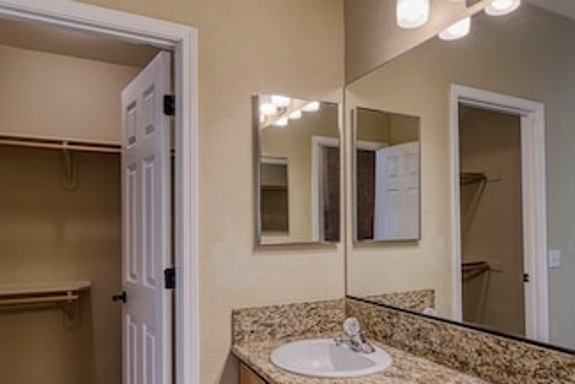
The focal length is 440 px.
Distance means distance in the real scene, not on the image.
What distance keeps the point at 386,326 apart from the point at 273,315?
0.51 m

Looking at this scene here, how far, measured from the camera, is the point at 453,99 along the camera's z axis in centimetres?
166

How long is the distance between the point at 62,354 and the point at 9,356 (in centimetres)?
30

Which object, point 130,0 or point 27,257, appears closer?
point 130,0

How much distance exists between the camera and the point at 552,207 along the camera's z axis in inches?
49.2

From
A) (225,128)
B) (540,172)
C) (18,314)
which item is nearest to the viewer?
(540,172)

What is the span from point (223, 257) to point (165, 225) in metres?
0.28

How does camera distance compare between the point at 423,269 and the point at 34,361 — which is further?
the point at 34,361

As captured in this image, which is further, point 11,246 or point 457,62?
point 11,246

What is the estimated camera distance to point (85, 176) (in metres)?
3.36

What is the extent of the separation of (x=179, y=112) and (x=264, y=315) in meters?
0.95

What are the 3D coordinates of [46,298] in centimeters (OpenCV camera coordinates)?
(-155, 72, 304)

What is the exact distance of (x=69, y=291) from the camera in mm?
3072

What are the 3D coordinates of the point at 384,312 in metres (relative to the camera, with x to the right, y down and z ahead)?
(0.43, 0.53, 1.84)

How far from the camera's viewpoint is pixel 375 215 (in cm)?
204

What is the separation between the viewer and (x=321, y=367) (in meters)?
1.81

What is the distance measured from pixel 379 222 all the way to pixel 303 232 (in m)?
0.36

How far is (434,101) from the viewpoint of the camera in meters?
1.75

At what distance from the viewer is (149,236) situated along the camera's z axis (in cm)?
211

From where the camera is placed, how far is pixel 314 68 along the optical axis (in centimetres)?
219

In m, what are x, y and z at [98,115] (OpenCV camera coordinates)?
(-1.31, -0.51, 3.35)

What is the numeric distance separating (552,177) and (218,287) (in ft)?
4.45

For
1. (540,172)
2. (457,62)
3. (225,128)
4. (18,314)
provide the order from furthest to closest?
1. (18,314)
2. (225,128)
3. (457,62)
4. (540,172)
